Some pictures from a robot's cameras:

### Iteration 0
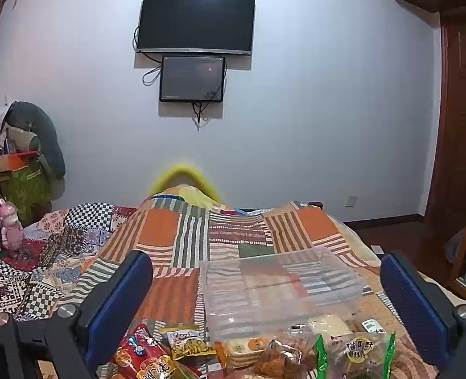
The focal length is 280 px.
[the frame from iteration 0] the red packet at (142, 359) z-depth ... 12.2 in

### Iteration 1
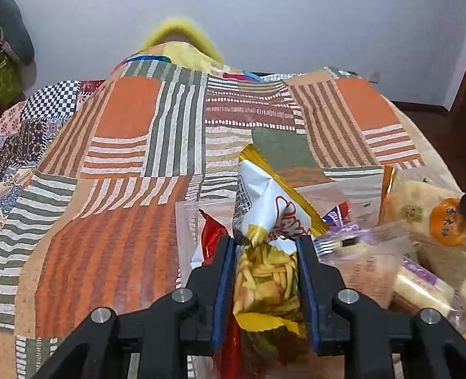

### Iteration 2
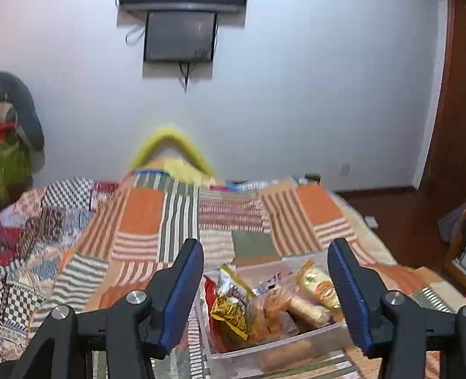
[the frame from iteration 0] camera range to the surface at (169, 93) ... 61.1 in
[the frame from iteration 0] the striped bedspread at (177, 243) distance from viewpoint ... 31.5 in
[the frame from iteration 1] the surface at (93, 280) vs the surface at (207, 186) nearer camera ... the surface at (93, 280)
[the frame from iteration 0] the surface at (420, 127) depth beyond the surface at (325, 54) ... 10.6 in
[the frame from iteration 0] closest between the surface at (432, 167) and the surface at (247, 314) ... the surface at (247, 314)
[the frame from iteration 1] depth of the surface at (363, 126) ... 20.3 in
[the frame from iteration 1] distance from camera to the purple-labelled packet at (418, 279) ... 5.3 in
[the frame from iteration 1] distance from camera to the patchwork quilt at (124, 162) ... 17.5 in
